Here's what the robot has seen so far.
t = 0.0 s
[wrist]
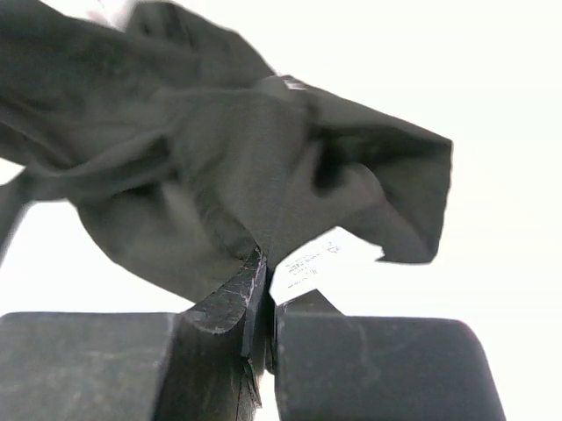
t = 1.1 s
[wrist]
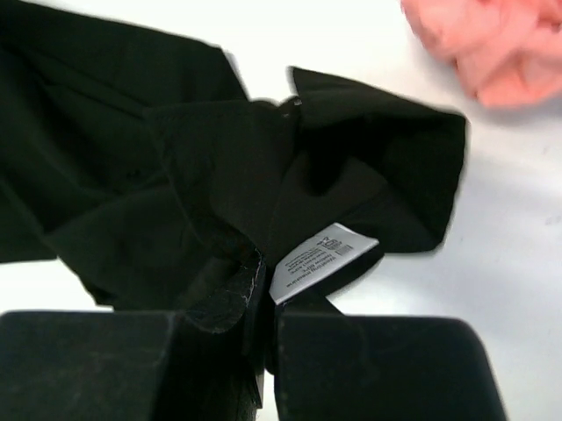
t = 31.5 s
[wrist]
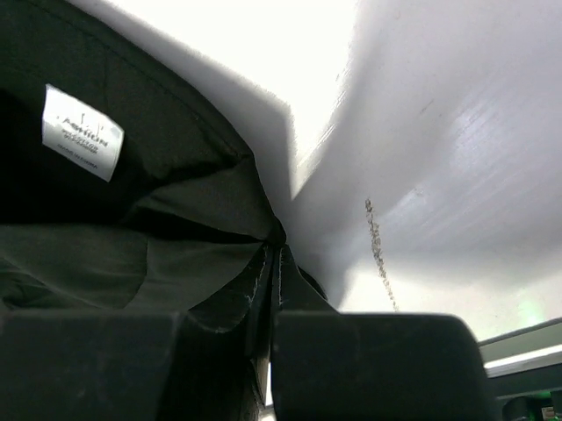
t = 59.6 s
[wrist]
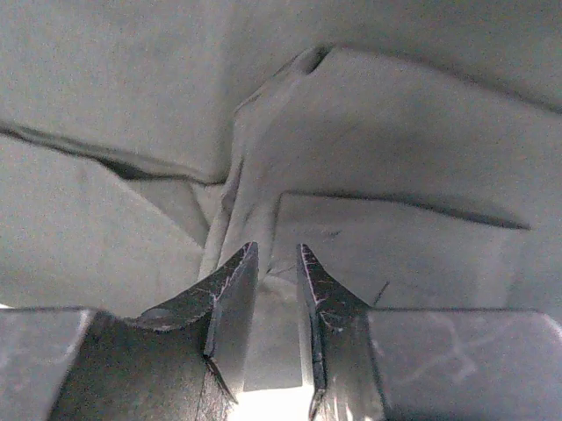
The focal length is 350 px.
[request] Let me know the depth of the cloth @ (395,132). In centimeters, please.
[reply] The distance between the lens and the cloth @ (395,132) is 15 cm.
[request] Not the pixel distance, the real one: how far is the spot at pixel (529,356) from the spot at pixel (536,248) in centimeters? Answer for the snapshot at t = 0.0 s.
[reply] The segment joining the spot at pixel (529,356) and the spot at pixel (536,248) has a length of 11 cm.
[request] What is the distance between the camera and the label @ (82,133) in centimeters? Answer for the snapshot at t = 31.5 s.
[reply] The z-distance from the camera to the label @ (82,133) is 13 cm.
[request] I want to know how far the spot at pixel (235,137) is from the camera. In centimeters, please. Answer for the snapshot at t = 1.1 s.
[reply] Relative to the camera, the spot at pixel (235,137) sits at a depth of 15 cm.
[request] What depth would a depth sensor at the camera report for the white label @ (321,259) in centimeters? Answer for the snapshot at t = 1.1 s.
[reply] From where the picture was taken, the white label @ (321,259) is about 11 cm away.
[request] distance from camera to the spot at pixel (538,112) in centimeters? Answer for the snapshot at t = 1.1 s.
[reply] The range from the camera to the spot at pixel (538,112) is 31 cm.
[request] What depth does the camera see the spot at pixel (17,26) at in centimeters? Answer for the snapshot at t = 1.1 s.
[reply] The depth at the spot at pixel (17,26) is 34 cm.
